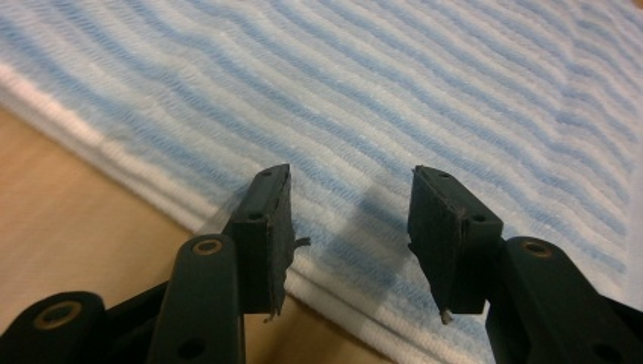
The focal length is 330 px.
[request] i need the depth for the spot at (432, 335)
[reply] 12.3 centimetres
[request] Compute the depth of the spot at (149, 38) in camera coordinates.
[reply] 14.0 centimetres
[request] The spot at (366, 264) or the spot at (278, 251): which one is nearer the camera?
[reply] The spot at (278, 251)
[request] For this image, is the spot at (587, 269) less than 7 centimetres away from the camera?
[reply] No
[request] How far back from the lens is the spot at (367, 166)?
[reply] 14.2 centimetres
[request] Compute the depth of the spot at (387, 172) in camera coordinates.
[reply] 14.3 centimetres
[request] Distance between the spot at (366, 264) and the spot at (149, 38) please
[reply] 13.1 centimetres
